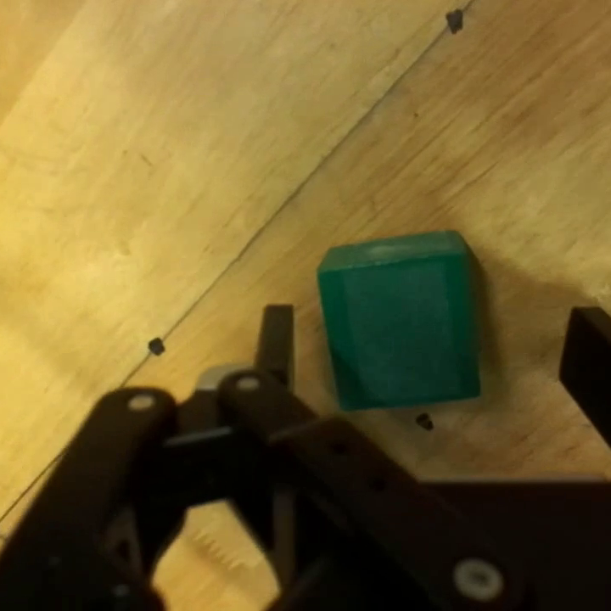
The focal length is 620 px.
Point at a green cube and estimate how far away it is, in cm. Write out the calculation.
Pixel: (404, 326)
Edge pixels: (392, 236), (413, 406)
Size in the image = √((413 − 392)² + (406 − 236)²) = 171 px
Physical size ≈ 4.3 cm
Distance = focal length × physical size ÷ size in the image = 620 × 4.3 ÷ 171 = 15.6 cm
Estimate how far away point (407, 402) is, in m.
0.152
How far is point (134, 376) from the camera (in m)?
0.189
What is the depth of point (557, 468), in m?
0.177
